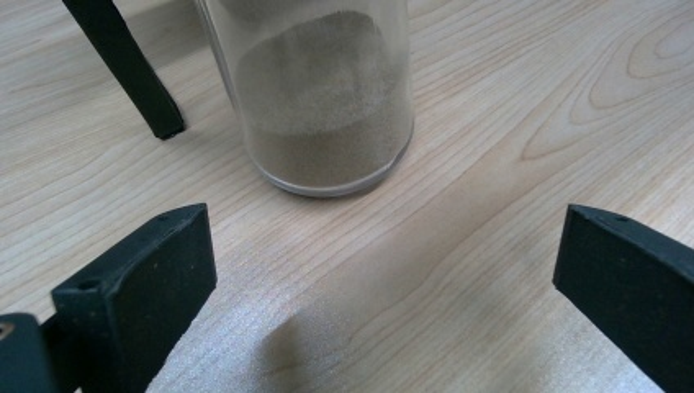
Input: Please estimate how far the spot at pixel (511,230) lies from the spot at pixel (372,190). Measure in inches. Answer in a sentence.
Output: Measured point to point, the spot at pixel (511,230) and the spot at pixel (372,190) are 2.7 inches apart.
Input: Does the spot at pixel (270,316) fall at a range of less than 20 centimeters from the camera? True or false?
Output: true
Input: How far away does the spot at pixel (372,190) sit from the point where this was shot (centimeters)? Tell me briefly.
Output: The spot at pixel (372,190) sits 18.4 centimeters from the camera.
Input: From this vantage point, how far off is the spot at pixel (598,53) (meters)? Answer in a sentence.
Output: In this image, the depth of the spot at pixel (598,53) is roughly 0.233 meters.
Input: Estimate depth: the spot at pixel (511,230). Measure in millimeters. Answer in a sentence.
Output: The spot at pixel (511,230) is at a depth of 167 millimeters.
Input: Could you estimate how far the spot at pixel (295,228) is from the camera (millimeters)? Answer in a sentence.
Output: In camera coordinates, the spot at pixel (295,228) has a depth of 175 millimeters.
